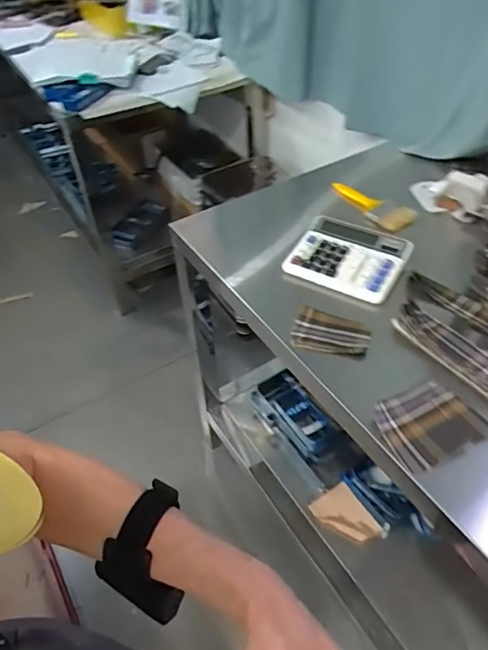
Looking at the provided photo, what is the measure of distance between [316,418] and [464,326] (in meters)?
0.511

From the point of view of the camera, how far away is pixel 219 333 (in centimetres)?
198.1

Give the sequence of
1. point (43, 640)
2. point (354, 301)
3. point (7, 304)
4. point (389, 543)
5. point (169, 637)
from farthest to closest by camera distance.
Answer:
point (7, 304), point (169, 637), point (389, 543), point (354, 301), point (43, 640)

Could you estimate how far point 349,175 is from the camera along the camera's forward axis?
1284 millimetres

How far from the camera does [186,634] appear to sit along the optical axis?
4.277ft

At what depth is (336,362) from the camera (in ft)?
2.903

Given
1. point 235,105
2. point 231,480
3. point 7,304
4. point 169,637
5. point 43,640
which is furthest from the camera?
point 235,105

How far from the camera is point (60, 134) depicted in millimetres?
2408

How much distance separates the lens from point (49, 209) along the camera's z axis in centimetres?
271.2

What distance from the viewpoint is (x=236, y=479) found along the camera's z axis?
152.1cm

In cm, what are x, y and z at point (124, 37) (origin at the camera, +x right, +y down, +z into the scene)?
(-58.2, -140.4, 246.0)

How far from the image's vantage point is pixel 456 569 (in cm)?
105.4

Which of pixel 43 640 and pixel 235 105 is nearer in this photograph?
pixel 43 640

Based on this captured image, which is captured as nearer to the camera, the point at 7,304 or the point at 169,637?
the point at 169,637

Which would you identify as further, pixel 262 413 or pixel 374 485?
pixel 262 413

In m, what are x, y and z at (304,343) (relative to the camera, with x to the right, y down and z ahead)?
(0.095, 0.029, 0.789)

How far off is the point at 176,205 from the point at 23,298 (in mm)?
815

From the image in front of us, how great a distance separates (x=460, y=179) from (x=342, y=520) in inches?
31.51

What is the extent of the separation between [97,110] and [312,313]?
1.224m

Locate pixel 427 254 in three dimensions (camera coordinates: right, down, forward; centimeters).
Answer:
(40.9, -15.7, 111.9)

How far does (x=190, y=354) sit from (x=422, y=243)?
105.9cm

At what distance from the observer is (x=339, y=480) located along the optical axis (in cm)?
127.6

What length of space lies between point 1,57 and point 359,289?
1762 mm
